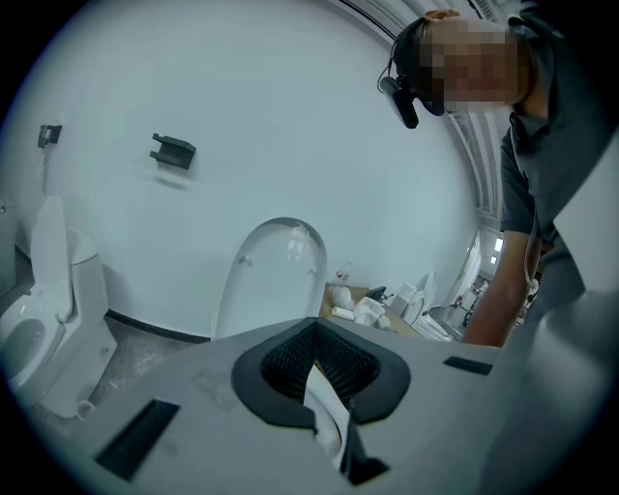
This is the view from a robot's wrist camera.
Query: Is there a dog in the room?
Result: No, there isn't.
Query: From the spot at pixel column 322, row 277, how far is the lid seen at column 275, row 275 in m?
Result: ~0.187 meters
Query: i need the depth for the spot at pixel column 324, row 181
In m, please.
Result: ~0.675 meters
Query: Estimate the camera's range to the spot at pixel column 207, row 303. In m, please.
Result: ~0.656 meters
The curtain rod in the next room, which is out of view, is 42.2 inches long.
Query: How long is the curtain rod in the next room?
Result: 42.2 inches
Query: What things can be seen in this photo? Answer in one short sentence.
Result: There are white toilets with raised lids, black wall-mounted holders, a table with items on it, and a person wearing a head-mounted device.
Query: Check if the spot at pixel column 322, row 277 is closer to camera than the lid seen at column 275, row 275.
Result: no
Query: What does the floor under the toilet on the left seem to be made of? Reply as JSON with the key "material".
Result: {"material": "concrete"}
